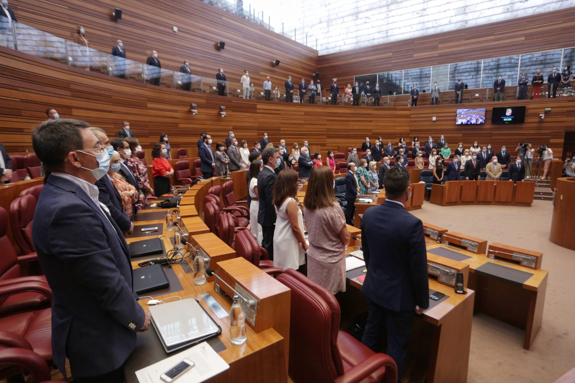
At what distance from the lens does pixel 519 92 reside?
12.1 meters

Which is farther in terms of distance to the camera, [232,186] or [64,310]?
[232,186]

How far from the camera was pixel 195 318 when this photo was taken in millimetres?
1400

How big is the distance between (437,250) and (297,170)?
703cm

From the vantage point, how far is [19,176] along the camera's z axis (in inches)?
191

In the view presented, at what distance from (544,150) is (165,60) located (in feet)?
44.9

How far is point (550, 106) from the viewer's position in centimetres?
1152

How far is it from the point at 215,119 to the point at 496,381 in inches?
373

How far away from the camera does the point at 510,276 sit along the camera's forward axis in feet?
8.28

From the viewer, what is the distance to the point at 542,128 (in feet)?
38.4

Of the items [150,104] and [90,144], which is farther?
[150,104]

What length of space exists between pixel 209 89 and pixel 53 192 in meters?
9.51

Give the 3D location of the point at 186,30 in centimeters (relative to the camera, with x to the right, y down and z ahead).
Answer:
(-360, -571, 1089)

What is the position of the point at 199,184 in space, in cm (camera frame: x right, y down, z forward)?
(-156, -12, 543)

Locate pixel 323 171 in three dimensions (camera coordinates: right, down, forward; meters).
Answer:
(0.27, -0.15, 2.29)

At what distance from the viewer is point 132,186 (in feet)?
10.0

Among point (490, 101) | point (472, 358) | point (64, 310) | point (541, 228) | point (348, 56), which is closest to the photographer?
point (64, 310)

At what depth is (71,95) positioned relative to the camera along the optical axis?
6.44 m

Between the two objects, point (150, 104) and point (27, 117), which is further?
point (150, 104)

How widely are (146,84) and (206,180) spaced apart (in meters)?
4.01

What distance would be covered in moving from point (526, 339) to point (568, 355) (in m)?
0.33

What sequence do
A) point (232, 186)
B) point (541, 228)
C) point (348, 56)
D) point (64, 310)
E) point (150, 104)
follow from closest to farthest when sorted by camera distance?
point (64, 310)
point (232, 186)
point (541, 228)
point (150, 104)
point (348, 56)

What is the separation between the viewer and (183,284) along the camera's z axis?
180 cm
